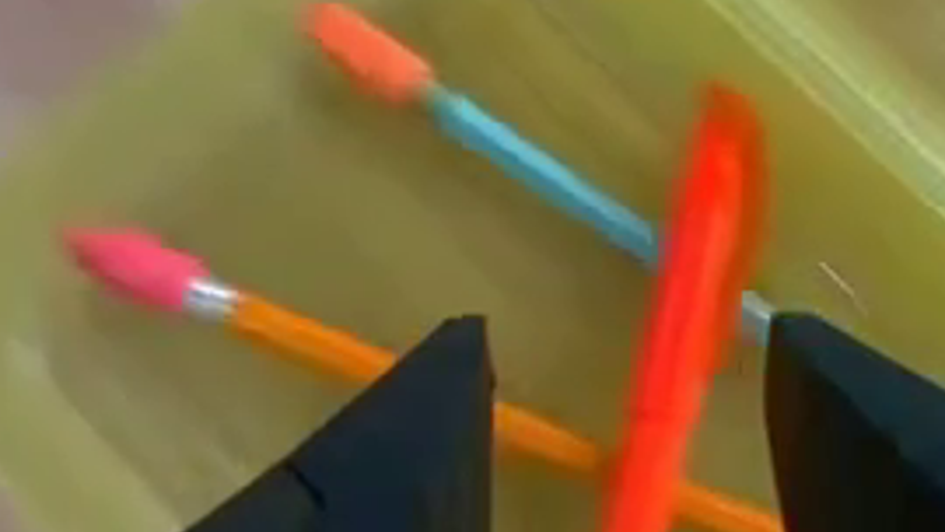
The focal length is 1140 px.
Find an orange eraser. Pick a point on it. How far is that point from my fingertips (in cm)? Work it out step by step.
Where the fingertips would meet: at (654, 360), depth ≈ 10.9 cm
Orange eraser: at (358, 43), depth ≈ 22.2 cm
Forward = object depth - fingertip depth = 22.2 - 10.9 = 11.3 cm
Right of the fingertips ≈ -4.7 cm
Down from the fingertips ≈ -4.3 cm
Straight-line distance = sqrt(forward^2 + right^2 + down^2) = sqrt(11.3^2 + (-4.7)^2 + (-4.3)^2) = 13.0 cm
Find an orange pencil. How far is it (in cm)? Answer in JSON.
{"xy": [134, 264], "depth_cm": 20.2}
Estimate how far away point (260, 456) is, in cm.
21.3
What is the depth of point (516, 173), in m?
0.224
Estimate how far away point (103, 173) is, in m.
0.222
